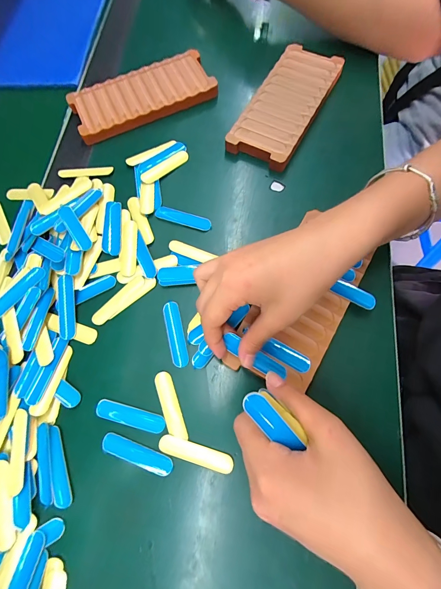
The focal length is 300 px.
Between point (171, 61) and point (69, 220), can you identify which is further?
point (171, 61)

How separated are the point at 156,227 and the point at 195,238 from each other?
4.5 cm

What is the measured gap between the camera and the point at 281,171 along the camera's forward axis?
334mm

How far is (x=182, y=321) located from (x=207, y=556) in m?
0.186

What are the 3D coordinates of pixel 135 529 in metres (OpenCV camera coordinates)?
(-0.067, 0.186, 0.237)

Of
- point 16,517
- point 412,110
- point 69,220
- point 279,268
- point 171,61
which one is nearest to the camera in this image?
point 279,268

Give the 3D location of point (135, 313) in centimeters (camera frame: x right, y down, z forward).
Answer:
(-8.3, 1.9, 29.2)

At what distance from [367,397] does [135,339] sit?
0.723ft

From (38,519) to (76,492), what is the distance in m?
0.032

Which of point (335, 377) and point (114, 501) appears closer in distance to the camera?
point (114, 501)

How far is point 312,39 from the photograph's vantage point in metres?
0.410

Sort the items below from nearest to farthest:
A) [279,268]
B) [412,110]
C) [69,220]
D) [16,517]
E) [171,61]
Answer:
[279,268] < [16,517] < [69,220] < [171,61] < [412,110]

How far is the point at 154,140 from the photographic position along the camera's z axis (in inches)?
13.96

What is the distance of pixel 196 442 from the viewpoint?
0.252 metres

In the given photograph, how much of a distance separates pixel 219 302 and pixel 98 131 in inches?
11.05

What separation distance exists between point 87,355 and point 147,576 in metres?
0.180

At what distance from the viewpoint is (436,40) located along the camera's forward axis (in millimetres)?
332

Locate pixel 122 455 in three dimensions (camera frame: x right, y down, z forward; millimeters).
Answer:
(-82, 135, 250)

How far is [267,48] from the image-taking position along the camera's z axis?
42.6cm

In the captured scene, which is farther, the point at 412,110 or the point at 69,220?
the point at 412,110

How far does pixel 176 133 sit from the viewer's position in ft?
1.168

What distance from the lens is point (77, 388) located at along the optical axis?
0.886 ft

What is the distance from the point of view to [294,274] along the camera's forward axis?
0.203 meters
